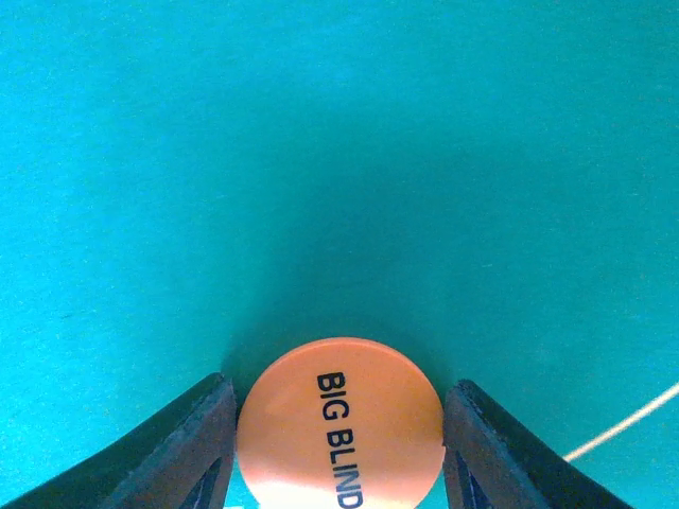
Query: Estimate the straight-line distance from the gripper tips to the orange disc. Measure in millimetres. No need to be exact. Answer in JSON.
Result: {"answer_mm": 5}
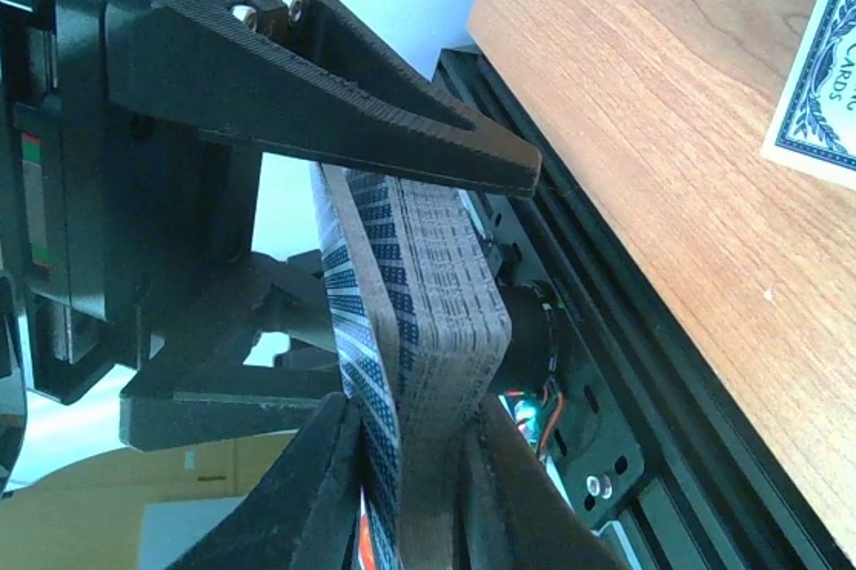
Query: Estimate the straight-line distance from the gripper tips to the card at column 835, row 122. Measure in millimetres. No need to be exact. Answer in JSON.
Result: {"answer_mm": 164}
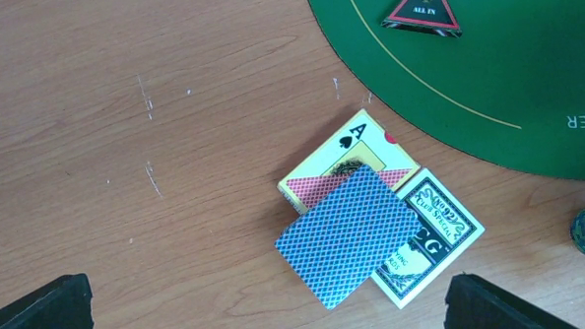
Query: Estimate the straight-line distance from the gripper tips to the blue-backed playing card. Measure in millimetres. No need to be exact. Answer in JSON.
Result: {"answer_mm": 189}
